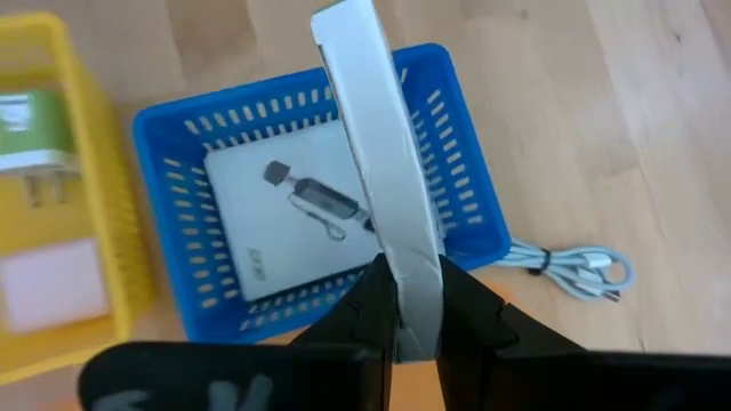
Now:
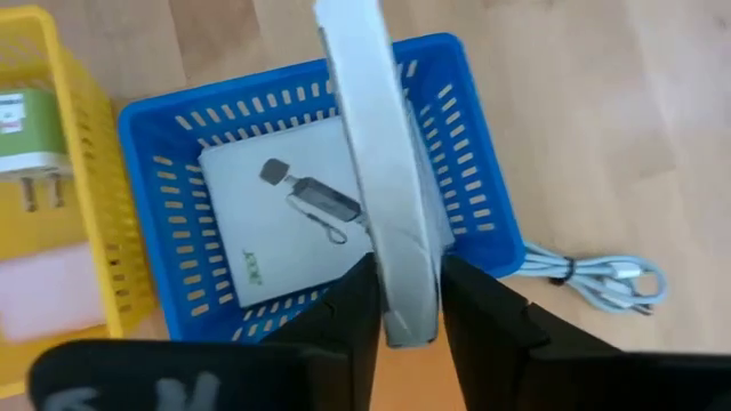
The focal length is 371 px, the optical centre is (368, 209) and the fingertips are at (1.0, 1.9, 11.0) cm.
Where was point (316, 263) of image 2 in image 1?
[317, 258]
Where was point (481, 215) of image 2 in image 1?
[470, 209]
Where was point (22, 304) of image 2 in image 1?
[28, 295]
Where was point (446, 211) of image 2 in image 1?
[437, 208]
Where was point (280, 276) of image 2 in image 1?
[283, 272]
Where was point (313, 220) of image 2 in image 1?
[313, 218]
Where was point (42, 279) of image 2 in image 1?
[48, 271]
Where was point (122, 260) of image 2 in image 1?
[125, 255]
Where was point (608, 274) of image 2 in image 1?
[581, 264]
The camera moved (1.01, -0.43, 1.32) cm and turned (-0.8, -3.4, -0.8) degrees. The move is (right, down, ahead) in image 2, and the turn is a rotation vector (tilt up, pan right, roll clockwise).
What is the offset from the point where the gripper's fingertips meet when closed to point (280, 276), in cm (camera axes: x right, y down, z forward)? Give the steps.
In image 1: (283, 272)
Lens distortion: small
With the camera's turn undone = (283, 272) rotated by (0.8, 3.4, 0.8) degrees = (305, 265)
Parallax in x = 305 - 280 = 25 px
Pixels from centre = 305 - 368 = -63 px
Depth = (focal length * move right - pixels from centre * move ahead) / parallax = (371 * 1.01 - (-63) * 1.32) / 25 = (374.71 - (-83.16)) / 25 = 457.87 / 25 = 18.3 cm
Right of the camera = (x - centre x) * depth / focal length = (280 - 368) * 18.3 / 371 = -4.3 cm
Down from the camera = (y - centre y) * depth / focal length = (276 - 209) * 18.3 / 371 = 3.3 cm
From the fingertips = (right, down, depth) - fingertips = (-4.3, 3.3, 18.3) - (1.0, 1.9, 11.0) = (-5.3, 1.4, 7.3) cm
Is that point where the fingertips would close? no
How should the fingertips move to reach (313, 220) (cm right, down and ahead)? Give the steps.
In image 1: (313, 218)
Lens distortion: small
With the camera's turn undone = (313, 218) rotated by (0.8, 3.4, 0.8) degrees = (335, 212)
Parallax in x = 335 - 313 = 22 px
Pixels from centre = 335 - 368 = -33 px
Depth = (focal length * move right - pixels from centre * move ahead) / parallax = (371 * 1.01 - (-33) * 1.32) / 22 = (374.71 - (-43.56)) / 22 = 418.27 / 22 = 19.0 cm
Right of the camera = (x - centre x) * depth / focal length = (313 - 368) * 19.0 / 371 = -2.8 cm
Down from the camera = (y - centre y) * depth / focal length = (220 - 209) * 19.0 / 371 = 0.6 cm
From the fingertips = (right, down, depth) - fingertips = (-2.8, 0.6, 19.0) - (1.0, 1.9, 11.0) = (-3.8, -1.3, 8.0) cm
Is that point where the fingertips would close? no
